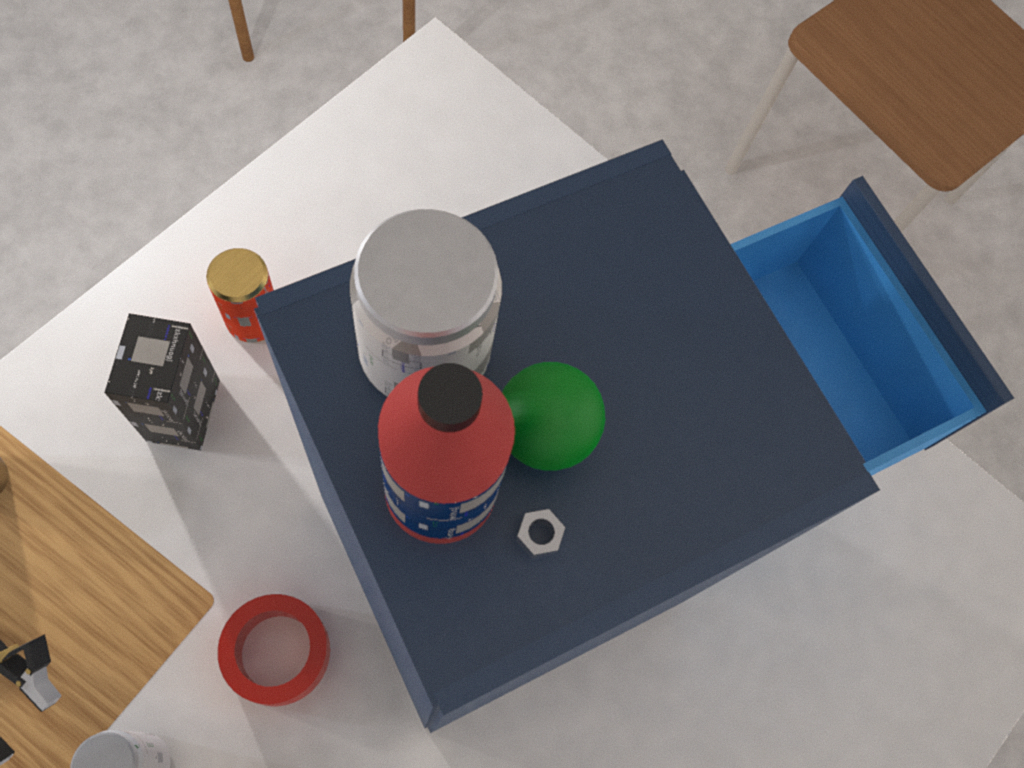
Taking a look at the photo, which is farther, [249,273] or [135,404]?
[249,273]

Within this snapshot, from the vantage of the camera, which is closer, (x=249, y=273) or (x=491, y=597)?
(x=491, y=597)

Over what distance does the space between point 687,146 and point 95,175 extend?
1.351 m

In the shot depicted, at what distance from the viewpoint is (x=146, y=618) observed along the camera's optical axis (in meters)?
1.064

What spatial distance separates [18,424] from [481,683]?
778 mm

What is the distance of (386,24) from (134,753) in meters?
1.928

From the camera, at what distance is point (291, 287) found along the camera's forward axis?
658mm

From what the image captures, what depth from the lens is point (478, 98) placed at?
1336 mm

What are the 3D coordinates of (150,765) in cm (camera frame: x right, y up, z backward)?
(-34.1, -36.0, -93.5)

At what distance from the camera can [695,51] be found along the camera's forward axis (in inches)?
96.79

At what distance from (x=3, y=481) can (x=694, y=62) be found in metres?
1.917

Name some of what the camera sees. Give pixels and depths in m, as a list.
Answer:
- ball (554, 415): 0.575 m
- jar (424, 296): 0.541 m

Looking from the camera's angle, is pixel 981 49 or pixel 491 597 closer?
pixel 491 597

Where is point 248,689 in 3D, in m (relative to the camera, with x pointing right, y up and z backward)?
(-0.267, -0.309, -1.004)

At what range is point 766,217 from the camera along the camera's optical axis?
2.309 metres

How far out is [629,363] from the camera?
2.171ft

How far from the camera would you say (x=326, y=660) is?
3.411 feet

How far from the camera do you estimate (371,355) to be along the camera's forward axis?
1.920ft
